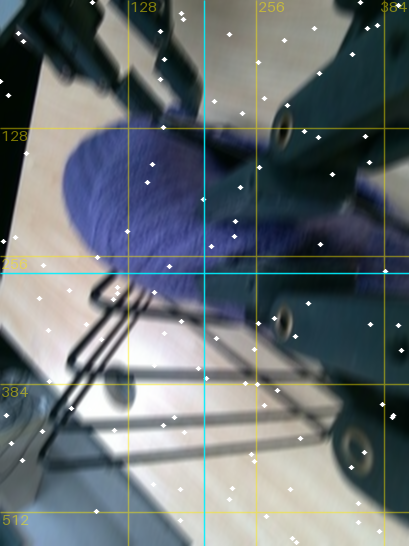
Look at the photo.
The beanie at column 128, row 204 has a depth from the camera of 4.1 in.
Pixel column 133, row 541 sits 50.8 in from the camera.
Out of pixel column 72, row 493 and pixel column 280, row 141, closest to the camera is pixel column 280, row 141.
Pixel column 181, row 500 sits 14.1 in from the camera.
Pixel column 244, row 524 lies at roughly 12.5 in from the camera.
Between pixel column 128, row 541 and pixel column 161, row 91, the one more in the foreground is pixel column 161, row 91.
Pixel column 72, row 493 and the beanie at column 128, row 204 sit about 68.2 in from each other.
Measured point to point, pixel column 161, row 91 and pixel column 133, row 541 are 59.0 in apart.
